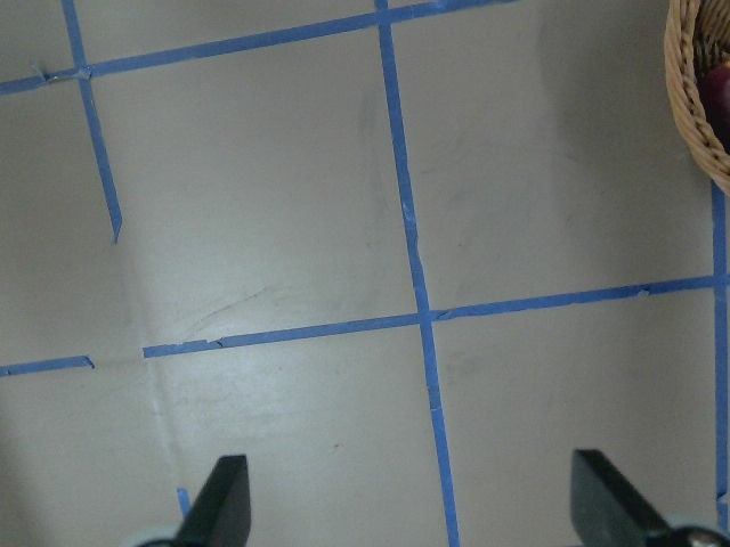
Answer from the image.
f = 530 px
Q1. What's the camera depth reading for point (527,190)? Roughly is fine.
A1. Approx. 16 in.

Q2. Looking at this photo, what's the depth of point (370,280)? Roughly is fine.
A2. Approx. 17 in.

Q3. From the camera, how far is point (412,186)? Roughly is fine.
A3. Approx. 17 in.

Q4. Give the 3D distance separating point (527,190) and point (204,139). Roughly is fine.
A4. Approx. 10 in.

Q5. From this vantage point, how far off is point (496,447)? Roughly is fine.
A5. Approx. 18 in.

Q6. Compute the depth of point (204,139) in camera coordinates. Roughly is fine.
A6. Approx. 17 in.

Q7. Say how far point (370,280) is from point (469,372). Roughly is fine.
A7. Approx. 5 in.

